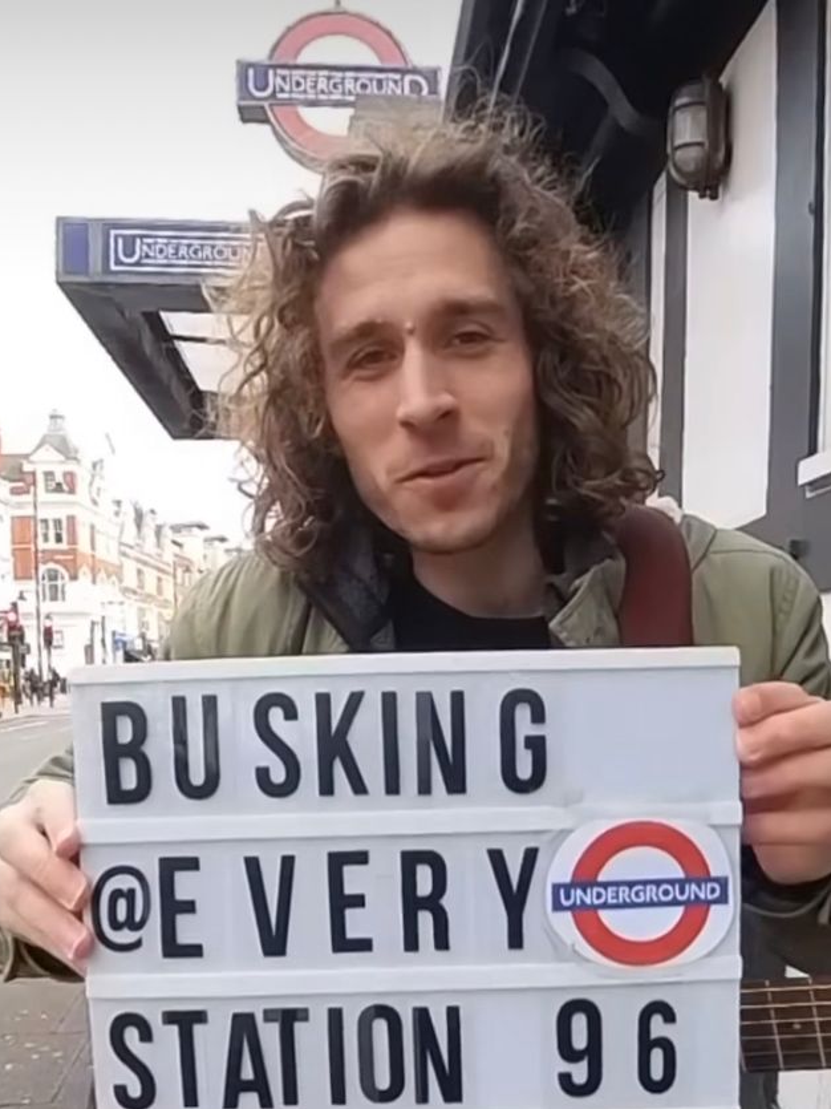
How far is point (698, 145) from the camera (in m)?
3.172
